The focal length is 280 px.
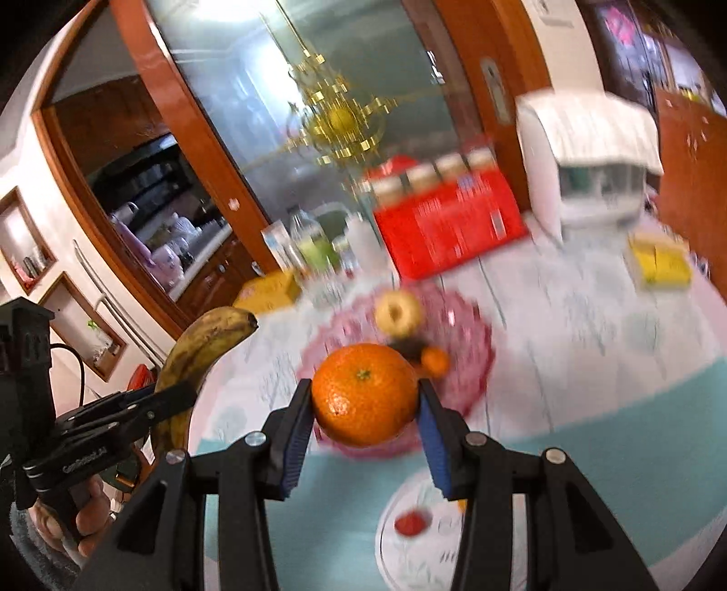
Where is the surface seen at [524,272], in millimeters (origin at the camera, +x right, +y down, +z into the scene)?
(294, -74, 448)

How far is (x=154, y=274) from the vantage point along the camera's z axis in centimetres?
111.2

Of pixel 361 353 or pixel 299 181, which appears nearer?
pixel 361 353

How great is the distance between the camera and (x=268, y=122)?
531 mm

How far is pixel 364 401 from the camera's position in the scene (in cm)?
10.2

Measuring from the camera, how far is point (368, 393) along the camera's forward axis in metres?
0.104

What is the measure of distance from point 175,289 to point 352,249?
1.148 m

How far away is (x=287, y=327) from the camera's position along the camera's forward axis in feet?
1.992

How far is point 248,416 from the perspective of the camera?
46.3cm

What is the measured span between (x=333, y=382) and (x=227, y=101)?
737 mm

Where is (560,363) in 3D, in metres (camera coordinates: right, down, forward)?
(0.270, 0.070, 0.309)

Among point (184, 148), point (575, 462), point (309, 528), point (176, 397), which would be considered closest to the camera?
point (176, 397)

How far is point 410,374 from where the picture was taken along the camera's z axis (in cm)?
11.5

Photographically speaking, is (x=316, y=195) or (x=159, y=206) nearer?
(x=316, y=195)

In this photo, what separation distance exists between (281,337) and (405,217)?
360mm

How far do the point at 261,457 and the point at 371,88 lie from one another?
2.140 ft

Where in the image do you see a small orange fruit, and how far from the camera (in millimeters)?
[434, 359], 355 millimeters

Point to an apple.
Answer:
(400, 314)

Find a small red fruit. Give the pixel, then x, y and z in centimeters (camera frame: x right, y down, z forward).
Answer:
(409,523), at (5.0, 23.2, 23.9)

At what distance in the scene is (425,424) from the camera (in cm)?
10.0
